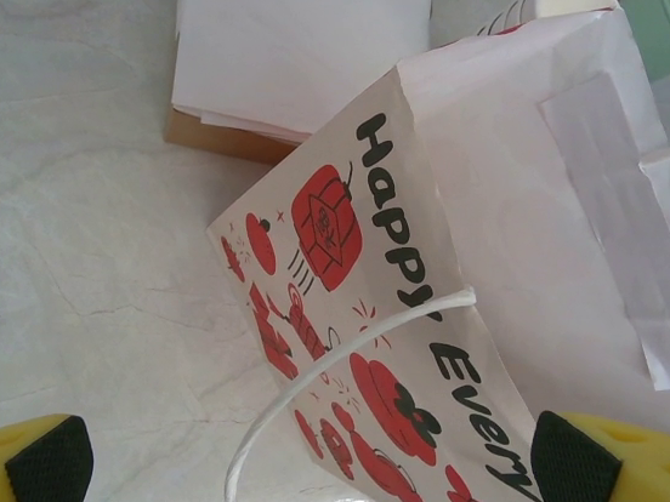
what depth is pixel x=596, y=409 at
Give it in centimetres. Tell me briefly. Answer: Somewhere near 26.3 cm.
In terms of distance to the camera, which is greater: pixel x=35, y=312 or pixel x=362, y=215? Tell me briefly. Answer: Pixel x=35, y=312, it's more distant.
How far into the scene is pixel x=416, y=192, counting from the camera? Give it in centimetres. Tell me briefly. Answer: Depth: 14.6 cm.
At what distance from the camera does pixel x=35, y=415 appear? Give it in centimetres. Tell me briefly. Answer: It's roughly 30.0 cm from the lens.
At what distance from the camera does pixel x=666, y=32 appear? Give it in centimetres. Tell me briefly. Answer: 45.1 cm from the camera.
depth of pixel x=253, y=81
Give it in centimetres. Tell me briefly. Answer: Depth: 33.5 cm.
